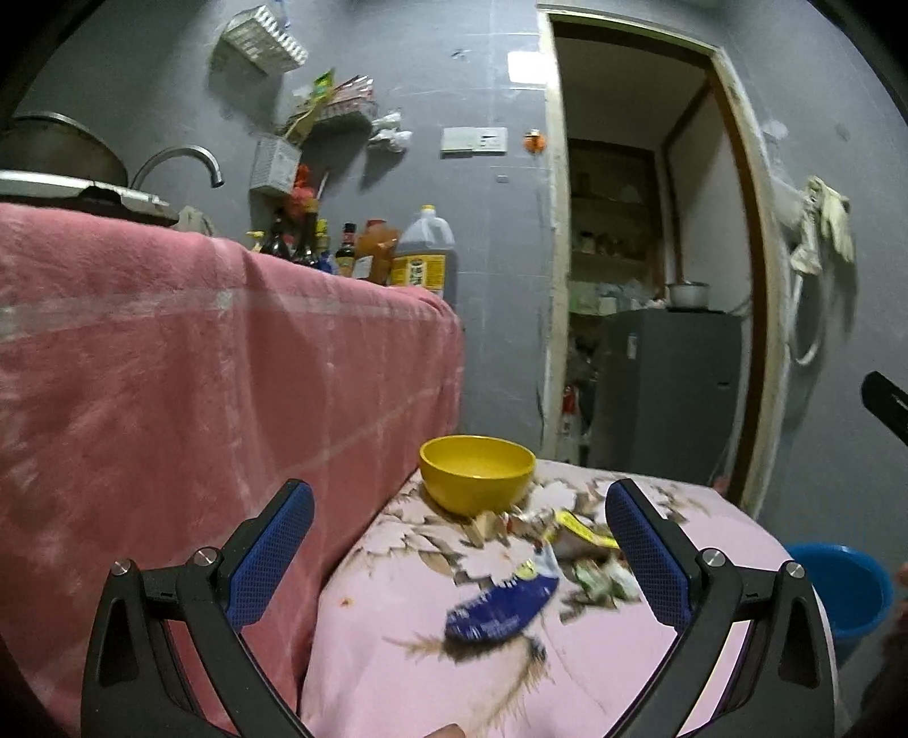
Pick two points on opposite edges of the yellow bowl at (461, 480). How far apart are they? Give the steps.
Actual size ≈ 11.7 cm
Edges: (422, 476), (530, 476)
Size in pixels = 530 − 422 = 108 px
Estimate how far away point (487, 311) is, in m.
0.81
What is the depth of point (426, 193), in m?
0.80
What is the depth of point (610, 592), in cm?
22.2
